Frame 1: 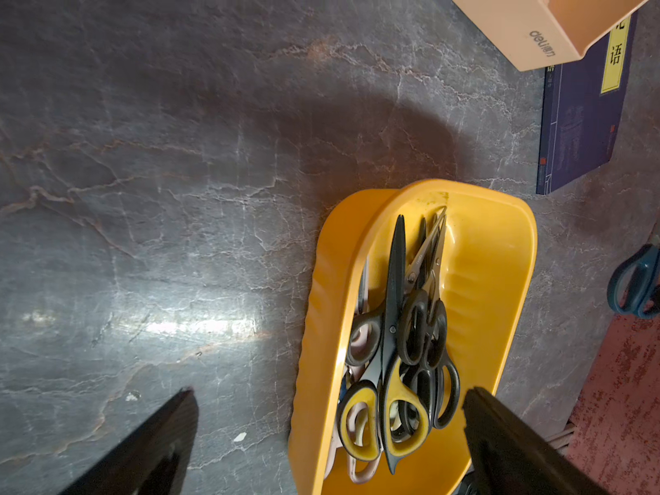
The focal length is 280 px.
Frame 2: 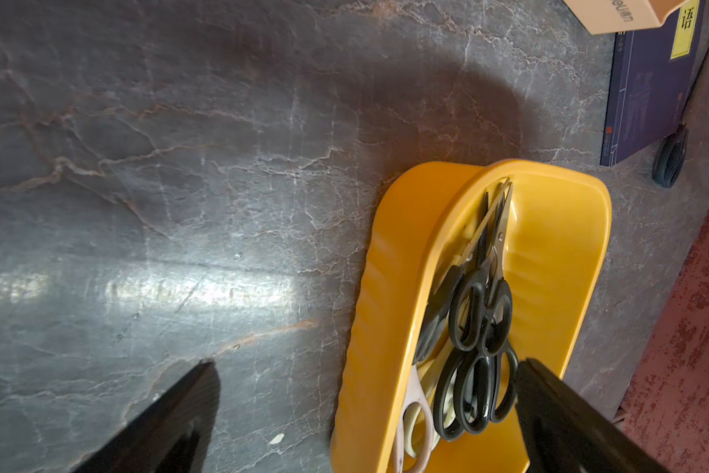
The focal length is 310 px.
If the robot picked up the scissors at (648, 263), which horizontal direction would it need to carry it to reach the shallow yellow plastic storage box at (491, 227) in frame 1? left
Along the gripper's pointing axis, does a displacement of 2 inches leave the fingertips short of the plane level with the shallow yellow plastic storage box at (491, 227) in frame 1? yes
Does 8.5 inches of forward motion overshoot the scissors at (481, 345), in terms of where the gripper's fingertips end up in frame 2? yes
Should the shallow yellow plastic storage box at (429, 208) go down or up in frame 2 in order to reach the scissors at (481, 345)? down
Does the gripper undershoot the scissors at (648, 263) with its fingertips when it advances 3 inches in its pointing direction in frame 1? yes
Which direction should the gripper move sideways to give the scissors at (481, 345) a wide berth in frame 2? left
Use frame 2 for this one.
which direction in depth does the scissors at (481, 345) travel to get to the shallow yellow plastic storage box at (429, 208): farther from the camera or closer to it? closer
